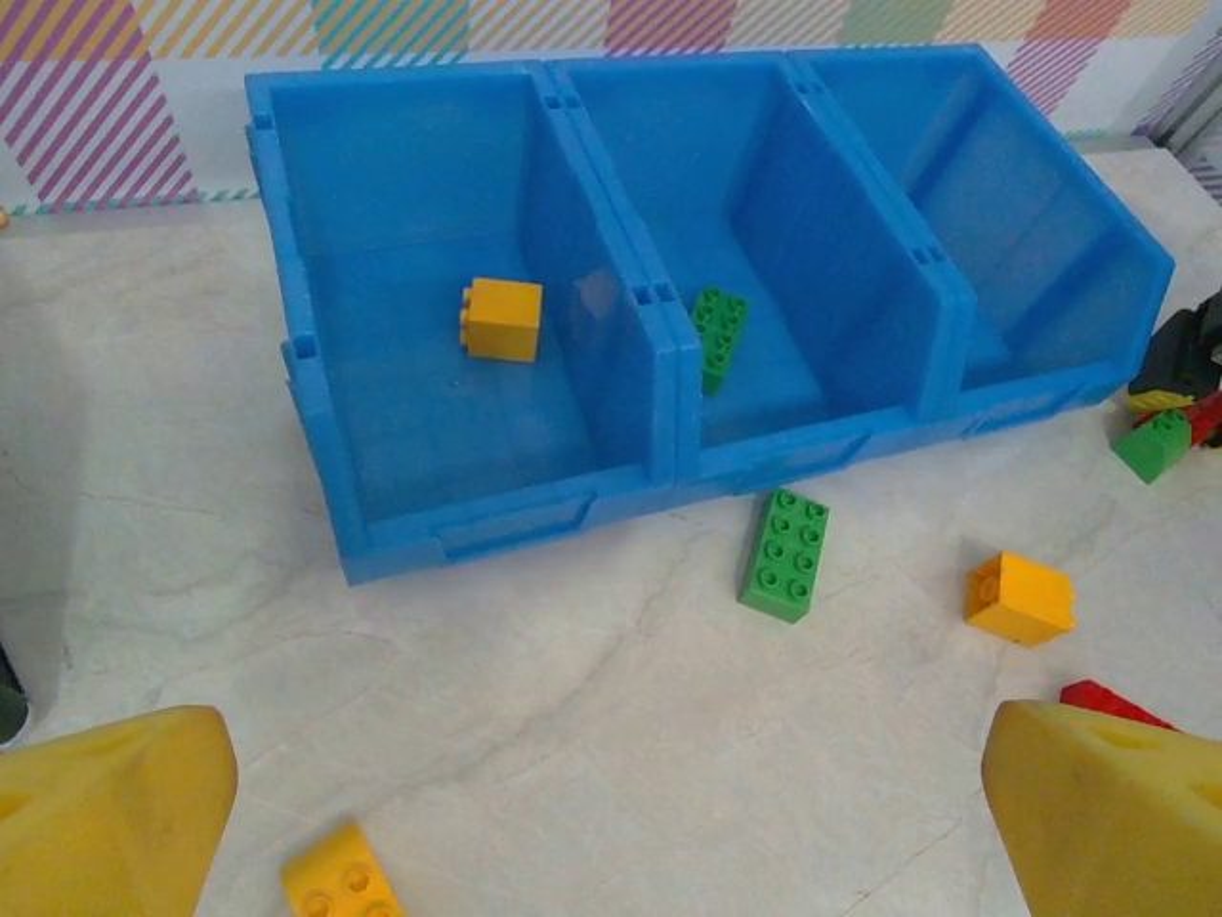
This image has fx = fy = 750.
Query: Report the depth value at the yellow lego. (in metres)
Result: 0.409 meters
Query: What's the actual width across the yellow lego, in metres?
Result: 0.044 meters
